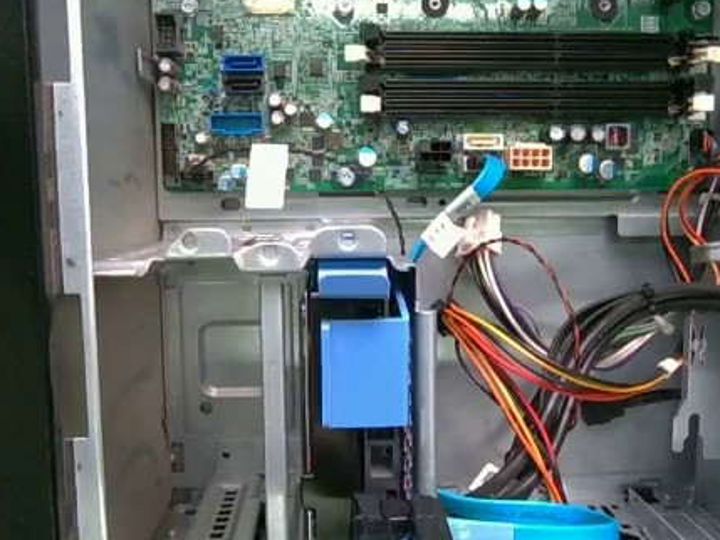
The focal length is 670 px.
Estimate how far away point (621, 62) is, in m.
0.29
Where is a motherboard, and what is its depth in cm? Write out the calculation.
Position in the image: (398, 19)
Edge pixels: (153, 24), (710, 24)
Span in the image = 710 - 153 = 557 px
Actual span: about 24.3 cm
Distance = focal length * actual span / span in the image = 670 * 24.3 / 557 = 29.2 cm
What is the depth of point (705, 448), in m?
0.27
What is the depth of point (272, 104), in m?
0.28
